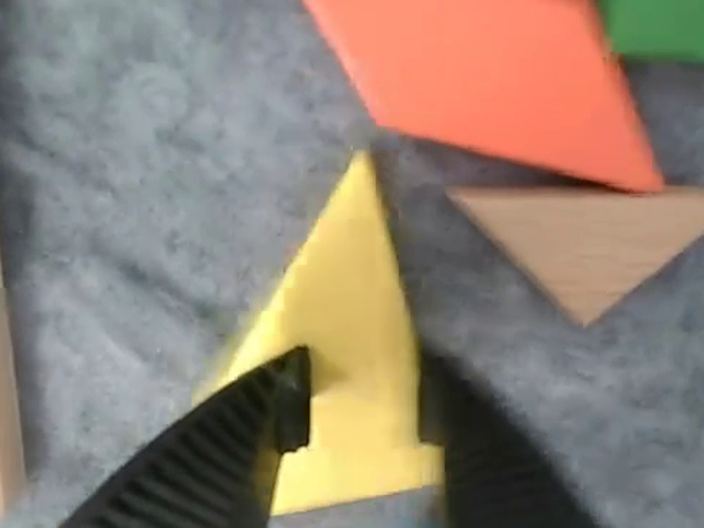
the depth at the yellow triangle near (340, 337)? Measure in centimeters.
about 11.4 cm
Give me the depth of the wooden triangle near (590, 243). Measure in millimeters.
about 102 mm
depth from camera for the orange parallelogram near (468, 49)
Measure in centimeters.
about 8.9 cm
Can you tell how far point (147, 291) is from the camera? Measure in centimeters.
about 11.7 cm
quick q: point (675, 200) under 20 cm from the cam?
yes
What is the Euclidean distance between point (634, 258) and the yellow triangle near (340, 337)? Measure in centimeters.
about 5.0 cm
